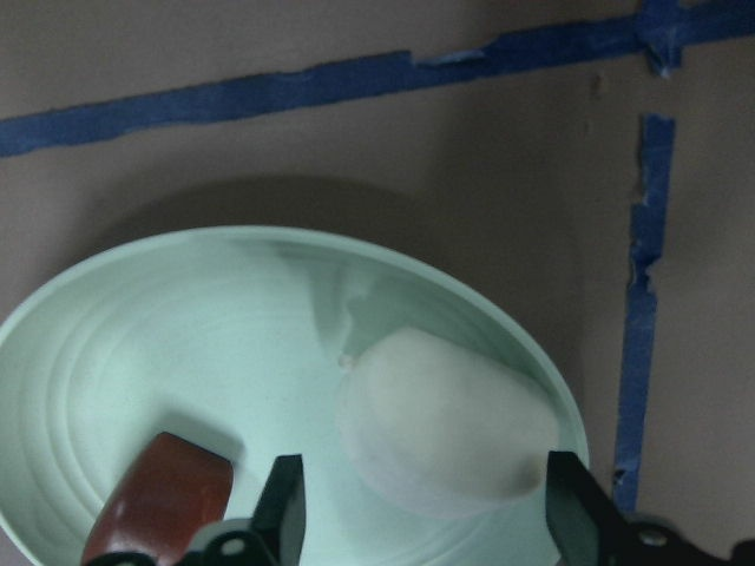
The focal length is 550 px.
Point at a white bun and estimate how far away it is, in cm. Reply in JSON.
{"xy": [448, 430], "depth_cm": 15.6}
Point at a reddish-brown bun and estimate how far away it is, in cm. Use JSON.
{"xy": [159, 501], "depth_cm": 17.7}
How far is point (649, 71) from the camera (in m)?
0.141
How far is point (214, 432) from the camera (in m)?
0.197
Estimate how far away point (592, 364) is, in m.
0.186
